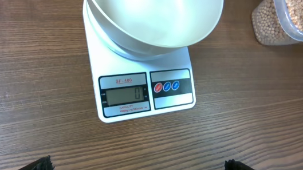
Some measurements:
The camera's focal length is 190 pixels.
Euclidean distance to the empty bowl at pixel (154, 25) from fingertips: 22.0 centimeters
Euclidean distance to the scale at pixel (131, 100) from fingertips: 16.6 centimeters
